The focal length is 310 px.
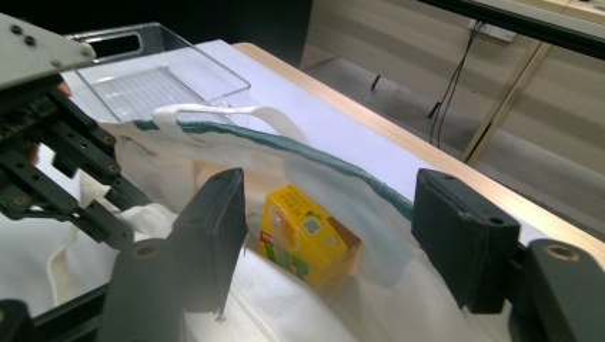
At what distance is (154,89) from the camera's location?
0.494 metres

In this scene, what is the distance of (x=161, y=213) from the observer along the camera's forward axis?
8.03 inches

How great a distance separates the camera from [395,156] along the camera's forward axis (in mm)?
442

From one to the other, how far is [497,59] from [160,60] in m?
1.349

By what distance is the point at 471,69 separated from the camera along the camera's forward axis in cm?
138.1

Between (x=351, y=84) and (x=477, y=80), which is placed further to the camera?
(x=351, y=84)

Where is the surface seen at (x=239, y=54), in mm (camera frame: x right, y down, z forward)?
(-126, -237, 625)

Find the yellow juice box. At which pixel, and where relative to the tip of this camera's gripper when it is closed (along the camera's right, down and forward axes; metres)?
(307,238), offset (-0.005, 0.033, 0.077)

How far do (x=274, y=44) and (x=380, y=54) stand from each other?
0.602m

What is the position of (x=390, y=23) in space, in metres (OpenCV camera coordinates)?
(0.433, -0.722, 1.499)

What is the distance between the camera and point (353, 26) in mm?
1631

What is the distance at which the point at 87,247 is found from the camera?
0.287 m

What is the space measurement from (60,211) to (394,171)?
35.5cm

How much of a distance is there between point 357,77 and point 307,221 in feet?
7.109

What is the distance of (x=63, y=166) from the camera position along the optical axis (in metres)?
0.227

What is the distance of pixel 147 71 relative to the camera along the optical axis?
1.739ft

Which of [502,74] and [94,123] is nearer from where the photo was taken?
[94,123]

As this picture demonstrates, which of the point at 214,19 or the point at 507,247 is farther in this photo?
the point at 214,19
